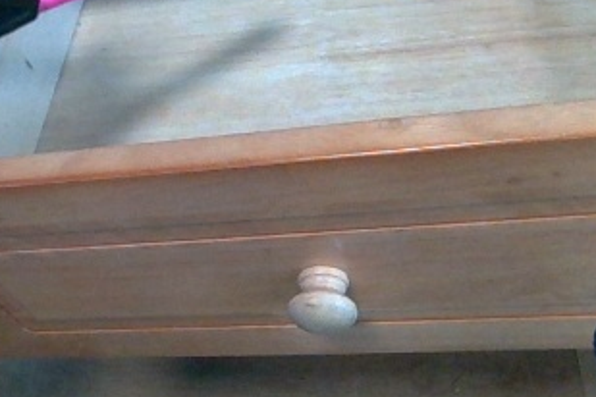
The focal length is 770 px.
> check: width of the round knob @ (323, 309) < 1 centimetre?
No.
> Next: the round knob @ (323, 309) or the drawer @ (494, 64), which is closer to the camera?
The round knob.
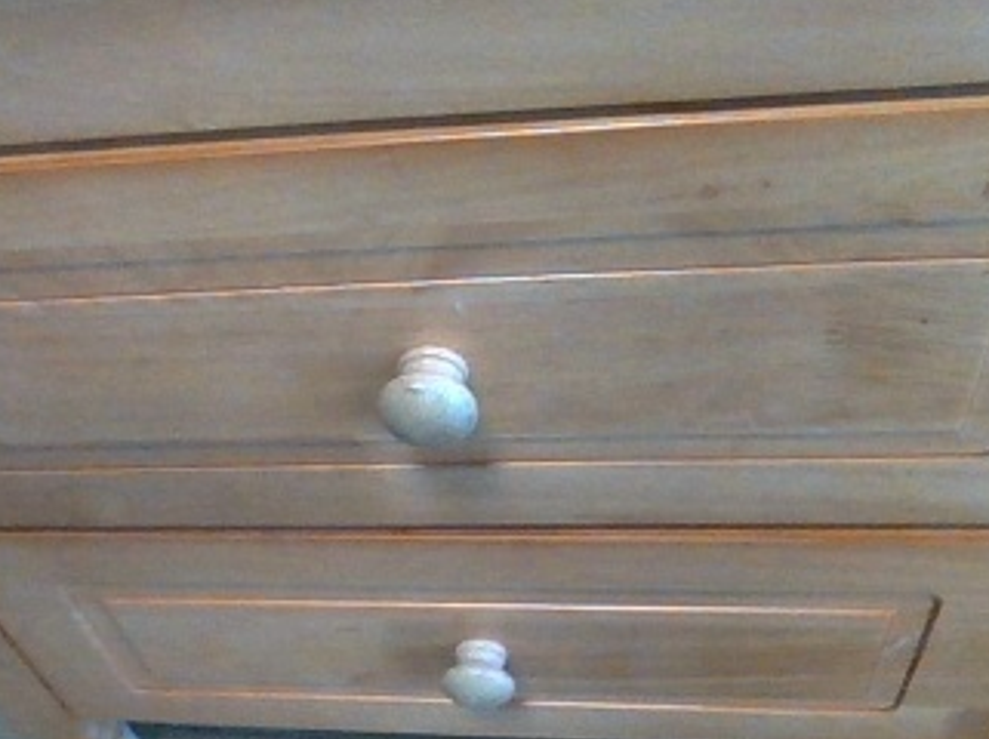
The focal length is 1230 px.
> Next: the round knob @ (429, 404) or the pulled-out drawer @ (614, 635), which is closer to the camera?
The round knob.
